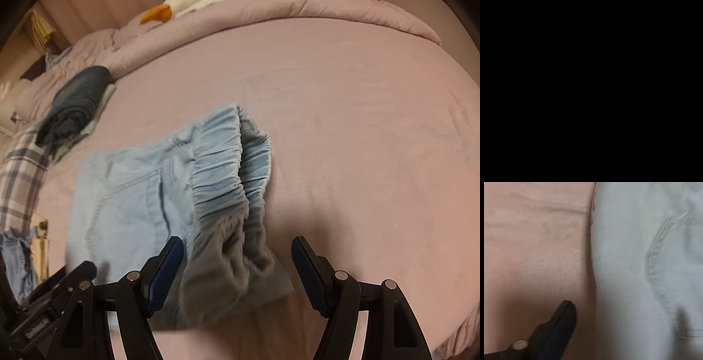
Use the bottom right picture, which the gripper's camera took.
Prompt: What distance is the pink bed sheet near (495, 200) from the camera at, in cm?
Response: about 17.8 cm

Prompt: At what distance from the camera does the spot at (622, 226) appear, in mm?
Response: about 137 mm

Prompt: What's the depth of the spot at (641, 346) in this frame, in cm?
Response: about 11.5 cm

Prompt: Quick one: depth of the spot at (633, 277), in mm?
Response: about 128 mm

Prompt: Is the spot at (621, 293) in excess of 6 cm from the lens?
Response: yes

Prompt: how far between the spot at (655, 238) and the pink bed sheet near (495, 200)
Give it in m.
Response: about 0.157 m

